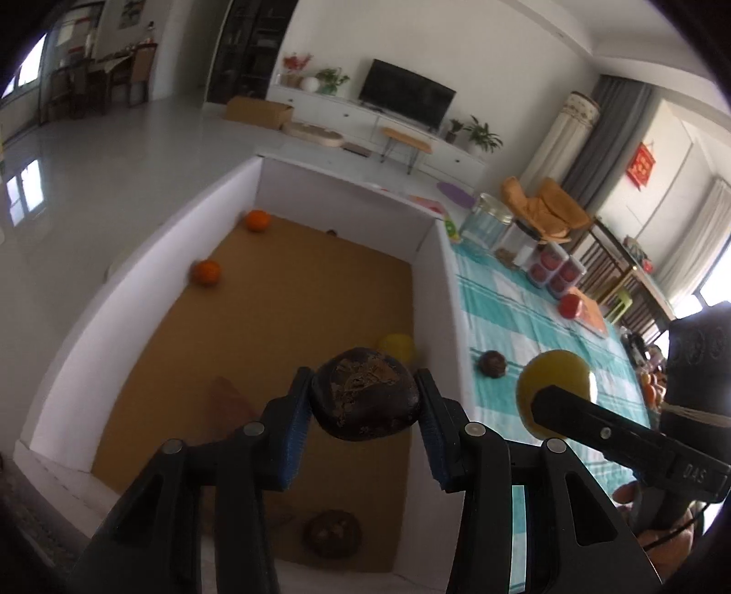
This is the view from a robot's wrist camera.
So which is further, the dark fruit at (x=364, y=399) or the surface at (x=448, y=441)? Reply in plain English.
Answer:
Of the dark fruit at (x=364, y=399) and the surface at (x=448, y=441), the one sitting further away is the dark fruit at (x=364, y=399).
Is the surface at (x=175, y=363) further away from the camera than the surface at (x=140, y=233)? Yes or no?
Answer:
no
Who is nearer to the camera, the surface at (x=347, y=377) or the surface at (x=405, y=71)? Reply in plain English.
Answer:
Between the surface at (x=347, y=377) and the surface at (x=405, y=71), the lens is nearest to the surface at (x=347, y=377).
